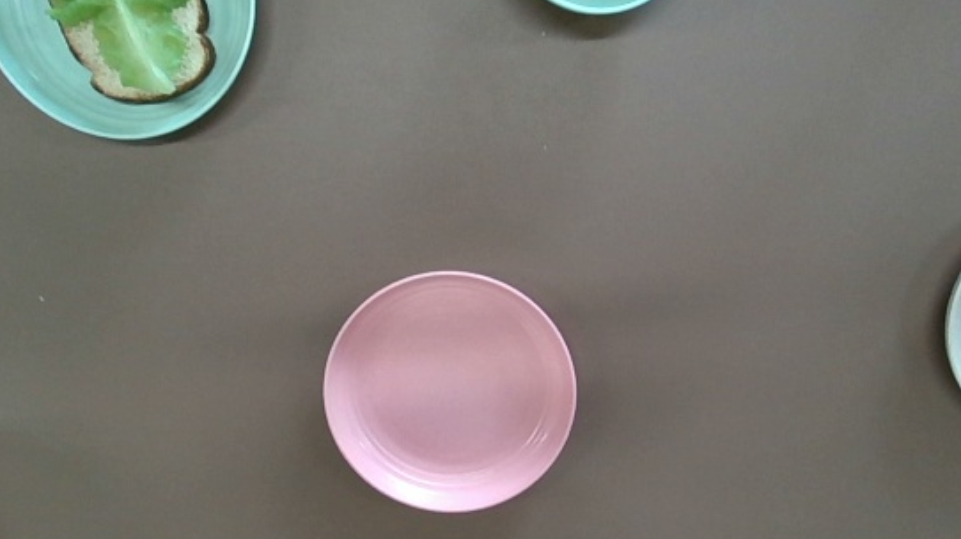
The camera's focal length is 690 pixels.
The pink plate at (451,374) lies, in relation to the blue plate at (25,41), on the right side of it in the image.
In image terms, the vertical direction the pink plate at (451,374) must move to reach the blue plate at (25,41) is up.
